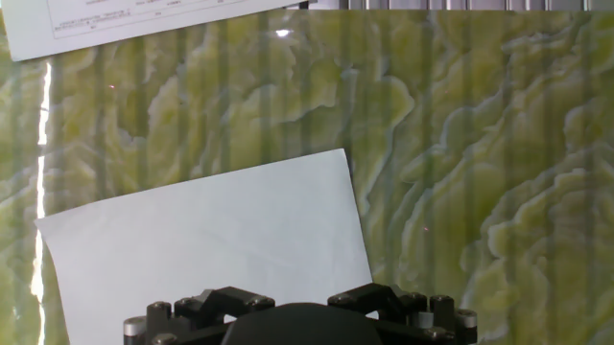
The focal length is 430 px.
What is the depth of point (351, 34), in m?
0.423
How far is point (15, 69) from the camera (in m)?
0.416
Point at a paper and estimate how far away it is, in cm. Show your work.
Position in the image: (250, 229)
Opposite edges: (58, 284), (358, 220)
Size in pixels = sqrt((358 - 58)**2 + (284 - 220)**2) = 307 px
Actual size ~ 29.4 cm
Distance from the camera = focal length * actual size / size in pixels = 430 * 29.4 / 307 = 41.2 cm
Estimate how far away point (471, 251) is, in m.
0.424
